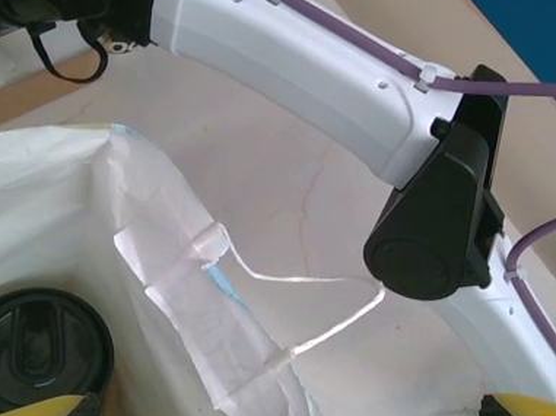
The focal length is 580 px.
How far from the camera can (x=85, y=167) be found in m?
0.277

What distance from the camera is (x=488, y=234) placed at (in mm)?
361

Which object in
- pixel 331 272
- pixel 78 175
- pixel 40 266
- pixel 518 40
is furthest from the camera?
pixel 518 40

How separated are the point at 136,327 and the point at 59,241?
0.069m

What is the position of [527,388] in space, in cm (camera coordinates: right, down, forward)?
(18.0, 13.1, 41.2)

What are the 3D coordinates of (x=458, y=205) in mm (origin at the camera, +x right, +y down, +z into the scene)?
(95, -2, 302)

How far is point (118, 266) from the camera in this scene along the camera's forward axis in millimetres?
325

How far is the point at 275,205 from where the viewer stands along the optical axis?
1.994ft

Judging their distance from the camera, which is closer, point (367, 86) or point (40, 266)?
point (367, 86)

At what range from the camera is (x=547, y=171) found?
0.747 m

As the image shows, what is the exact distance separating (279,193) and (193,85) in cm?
15.5

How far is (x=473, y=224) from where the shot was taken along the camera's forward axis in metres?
0.310

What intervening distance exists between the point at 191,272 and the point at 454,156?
0.142m

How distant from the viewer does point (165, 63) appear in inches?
25.03

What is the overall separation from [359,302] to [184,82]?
0.305 metres

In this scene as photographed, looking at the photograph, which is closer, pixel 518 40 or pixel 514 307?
pixel 514 307

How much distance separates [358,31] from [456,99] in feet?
0.213

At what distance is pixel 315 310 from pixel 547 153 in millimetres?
394

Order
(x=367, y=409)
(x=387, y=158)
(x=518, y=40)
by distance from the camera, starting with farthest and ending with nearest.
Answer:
(x=518, y=40) > (x=367, y=409) > (x=387, y=158)

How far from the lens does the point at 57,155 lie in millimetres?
257

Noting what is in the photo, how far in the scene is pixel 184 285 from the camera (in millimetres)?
267

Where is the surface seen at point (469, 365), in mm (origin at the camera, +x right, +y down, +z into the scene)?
(205, 169, 614)

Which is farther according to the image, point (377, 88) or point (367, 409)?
point (367, 409)
